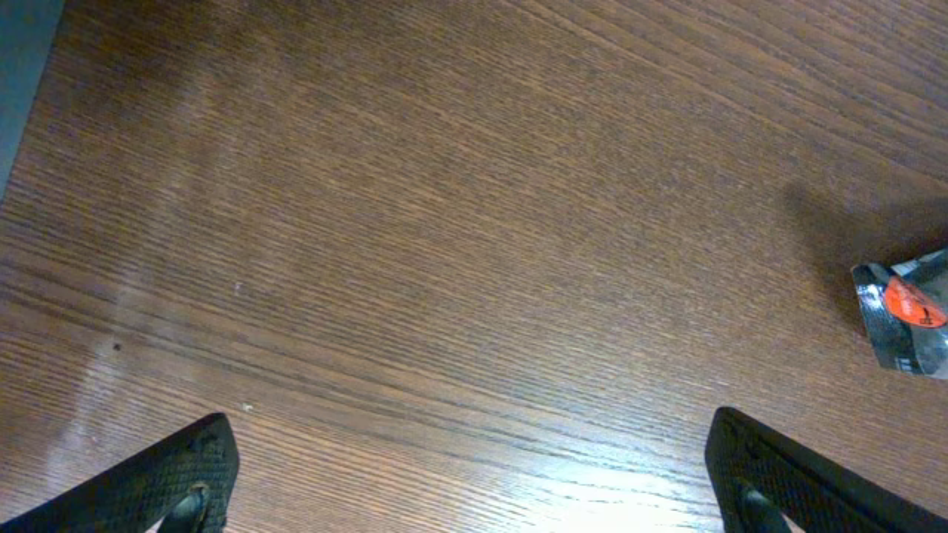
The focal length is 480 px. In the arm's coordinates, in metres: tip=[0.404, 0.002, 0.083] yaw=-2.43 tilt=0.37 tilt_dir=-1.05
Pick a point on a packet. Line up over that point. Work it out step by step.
Packet: pixel (904, 289)
Where the gripper would land: (455, 332)
Error right in the picture ≈ 0.172 m
Error up in the picture ≈ 0.018 m
Picture right, in the arm's axes = (cos(yaw), sin(yaw)) = (cos(-2.43), sin(-2.43)) = (-0.757, -0.653)
Picture up, in the arm's axes = (-sin(yaw), cos(yaw)) = (0.653, -0.757)
Move = error right · picture right + error up · picture up = 0.172 · (-0.757, -0.653) + 0.018 · (0.653, -0.757) = (-0.118, -0.126) m
Goal = tip + move = (0.404, 0.002) + (-0.118, -0.126) = (0.286, -0.124) m
Length of the move = √((-0.118)² + (-0.126)²) = 0.173 m
Lined up to begin with (within 0.02 m)? 0.173 ≥ 0.02, so no
